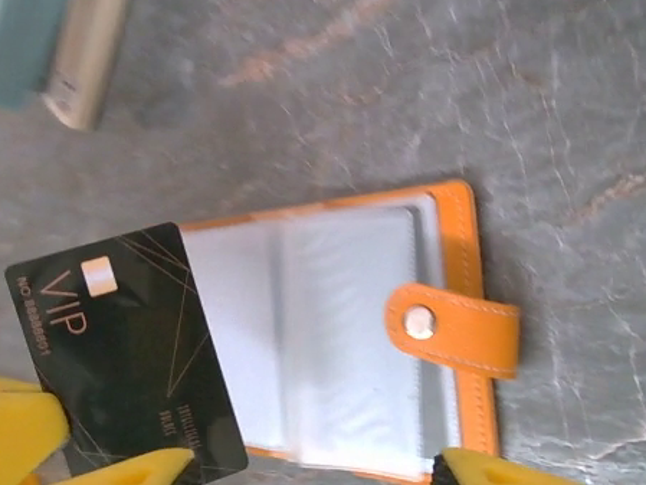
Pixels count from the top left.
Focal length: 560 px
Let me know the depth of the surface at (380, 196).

19.6 cm or so.

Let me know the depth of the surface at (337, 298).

20.6 cm or so.

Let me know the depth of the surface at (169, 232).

17.6 cm or so.

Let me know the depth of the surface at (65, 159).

35.2 cm or so.

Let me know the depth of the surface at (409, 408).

18.9 cm or so.

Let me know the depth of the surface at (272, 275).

22.6 cm or so.

